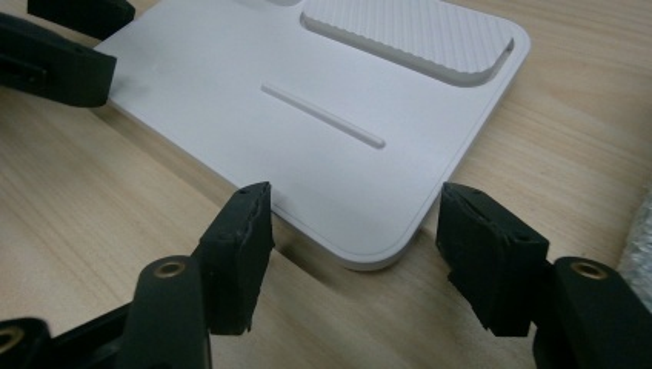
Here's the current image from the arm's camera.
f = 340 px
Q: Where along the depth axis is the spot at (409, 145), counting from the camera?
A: About 11.2 cm.
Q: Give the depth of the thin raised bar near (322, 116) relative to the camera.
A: About 12.1 cm.
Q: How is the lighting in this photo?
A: The lighting is fairly dim, with soft shadows and darker corners.
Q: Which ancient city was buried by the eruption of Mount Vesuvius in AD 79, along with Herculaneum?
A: Pompeii
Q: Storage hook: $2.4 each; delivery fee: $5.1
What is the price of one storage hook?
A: $2.4
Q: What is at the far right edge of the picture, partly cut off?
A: Something pale grey with a bumpy texture
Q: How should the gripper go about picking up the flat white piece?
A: Grip it gently by its opposite edges and keep it level while lifting.
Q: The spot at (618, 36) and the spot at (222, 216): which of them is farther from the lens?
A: The spot at (618, 36).
